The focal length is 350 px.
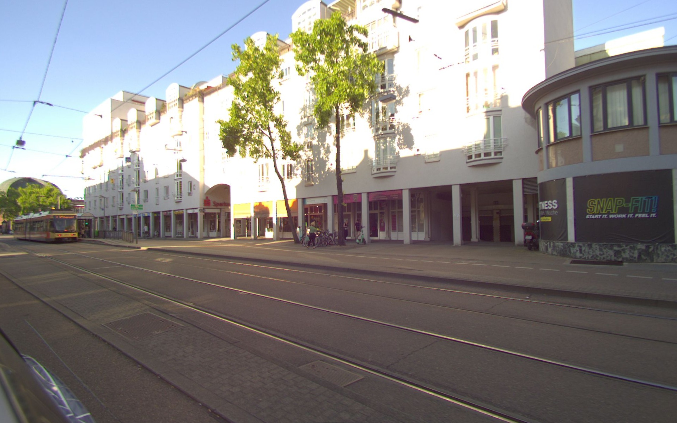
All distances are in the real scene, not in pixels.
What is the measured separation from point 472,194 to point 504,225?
5709 mm

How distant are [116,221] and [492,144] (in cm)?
6864

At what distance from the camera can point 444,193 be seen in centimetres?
2530

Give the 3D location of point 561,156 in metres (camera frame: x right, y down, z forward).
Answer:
(8.67, -1.99, 13.36)

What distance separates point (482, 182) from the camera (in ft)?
63.9

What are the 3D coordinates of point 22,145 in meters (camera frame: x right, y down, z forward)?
(-13.73, -2.80, 15.56)

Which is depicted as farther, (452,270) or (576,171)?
(576,171)

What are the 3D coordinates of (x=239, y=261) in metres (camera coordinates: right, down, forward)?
(-4.03, 2.12, 15.07)

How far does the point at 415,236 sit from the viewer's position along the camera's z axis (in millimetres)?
25455

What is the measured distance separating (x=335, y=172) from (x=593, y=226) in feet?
44.2

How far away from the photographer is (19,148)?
15.8 meters

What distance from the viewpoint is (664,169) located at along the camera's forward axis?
11.2m

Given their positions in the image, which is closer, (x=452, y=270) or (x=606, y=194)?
(x=452, y=270)

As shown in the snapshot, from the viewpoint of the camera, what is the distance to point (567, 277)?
9101 millimetres

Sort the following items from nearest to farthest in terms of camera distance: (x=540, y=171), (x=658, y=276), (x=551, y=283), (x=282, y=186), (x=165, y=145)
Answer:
1. (x=551, y=283)
2. (x=658, y=276)
3. (x=540, y=171)
4. (x=282, y=186)
5. (x=165, y=145)

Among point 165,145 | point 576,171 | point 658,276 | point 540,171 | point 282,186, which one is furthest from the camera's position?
point 165,145

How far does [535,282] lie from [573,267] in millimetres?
4900

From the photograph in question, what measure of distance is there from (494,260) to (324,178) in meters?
15.4

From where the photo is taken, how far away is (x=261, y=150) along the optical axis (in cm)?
2659

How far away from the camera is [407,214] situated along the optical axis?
22489mm

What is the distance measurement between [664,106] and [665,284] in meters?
6.92

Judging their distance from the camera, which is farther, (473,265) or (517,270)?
(473,265)

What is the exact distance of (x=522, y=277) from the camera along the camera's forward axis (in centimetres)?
917
